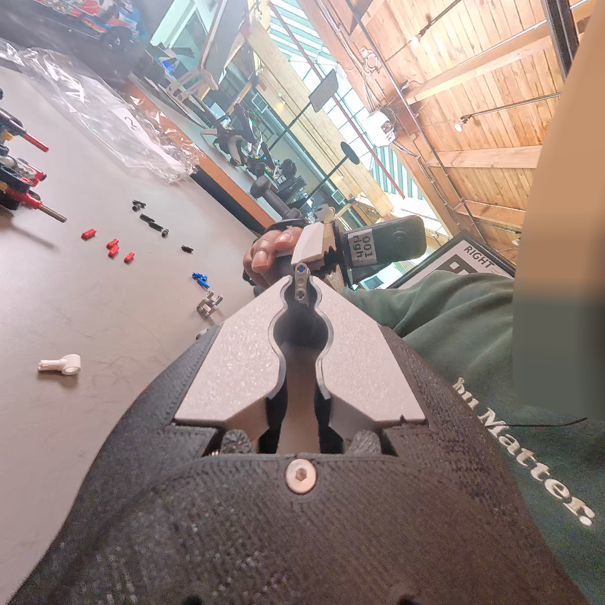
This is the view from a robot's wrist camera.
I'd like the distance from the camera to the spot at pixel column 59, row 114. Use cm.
33cm.
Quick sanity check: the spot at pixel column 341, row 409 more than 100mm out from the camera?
No.
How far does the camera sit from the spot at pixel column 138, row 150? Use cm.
41cm.
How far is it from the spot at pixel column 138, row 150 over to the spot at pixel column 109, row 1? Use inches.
9in.
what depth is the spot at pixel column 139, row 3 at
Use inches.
17in.
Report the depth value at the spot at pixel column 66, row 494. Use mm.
105mm.
